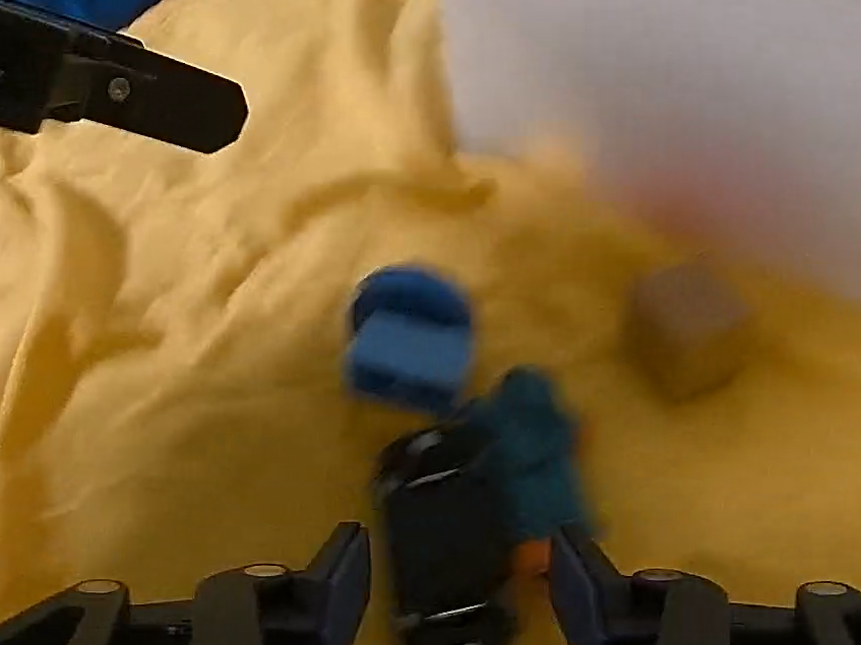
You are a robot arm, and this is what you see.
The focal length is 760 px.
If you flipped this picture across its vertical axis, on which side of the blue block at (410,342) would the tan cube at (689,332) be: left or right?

Left.

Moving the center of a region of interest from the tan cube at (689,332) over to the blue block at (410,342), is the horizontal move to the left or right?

Left.

